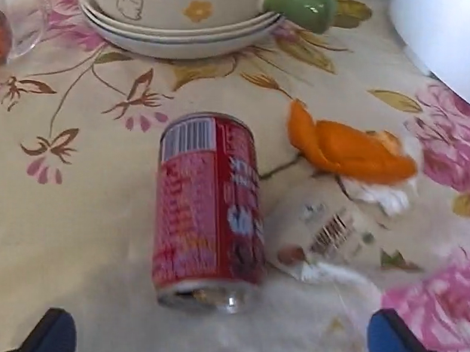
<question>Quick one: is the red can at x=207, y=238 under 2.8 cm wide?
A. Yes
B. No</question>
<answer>B. No</answer>
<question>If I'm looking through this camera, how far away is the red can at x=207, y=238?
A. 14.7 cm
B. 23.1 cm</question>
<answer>A. 14.7 cm</answer>
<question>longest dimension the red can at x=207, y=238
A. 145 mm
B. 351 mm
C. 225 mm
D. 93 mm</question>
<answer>D. 93 mm</answer>
